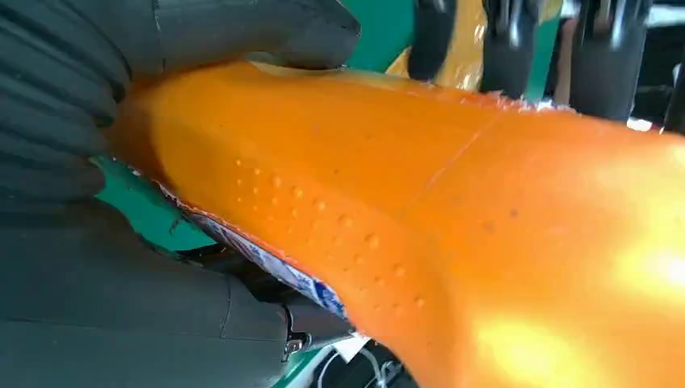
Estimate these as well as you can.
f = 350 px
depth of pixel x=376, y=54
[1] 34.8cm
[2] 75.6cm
[1]
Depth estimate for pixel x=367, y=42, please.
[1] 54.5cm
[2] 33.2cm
[2]
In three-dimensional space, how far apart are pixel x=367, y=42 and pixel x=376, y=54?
2.0cm
